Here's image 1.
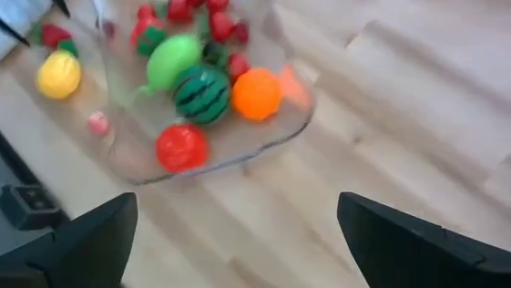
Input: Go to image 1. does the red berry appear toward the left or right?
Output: left
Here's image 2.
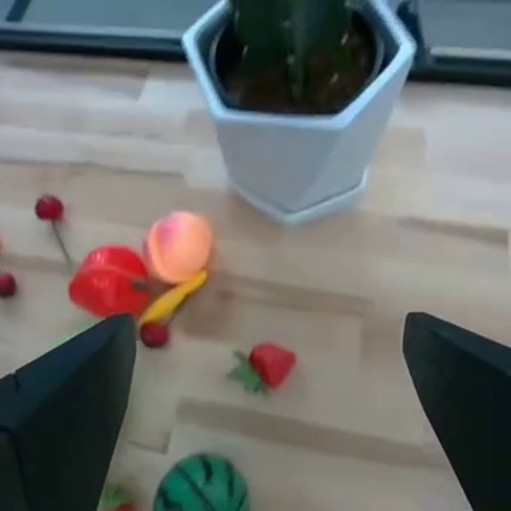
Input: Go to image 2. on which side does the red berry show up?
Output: left
